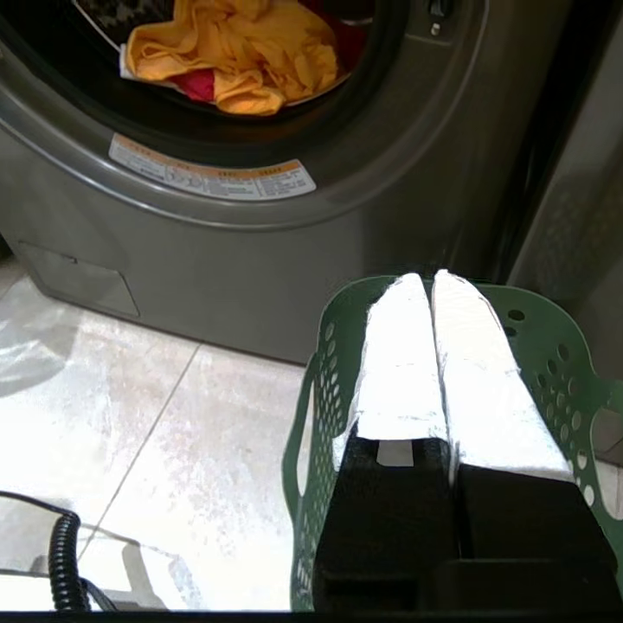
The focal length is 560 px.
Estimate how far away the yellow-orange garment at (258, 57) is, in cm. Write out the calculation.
Physical size ≈ 23.7 cm
Edges: (126, 57), (336, 57)
Size in the image = 336 - 126 = 210 px
Distance from the camera = focal length · physical size / size in the image = 560 · 23.7 / 210 = 63.2 cm
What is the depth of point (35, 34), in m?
0.581
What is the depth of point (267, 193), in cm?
62.8
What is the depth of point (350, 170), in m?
0.585
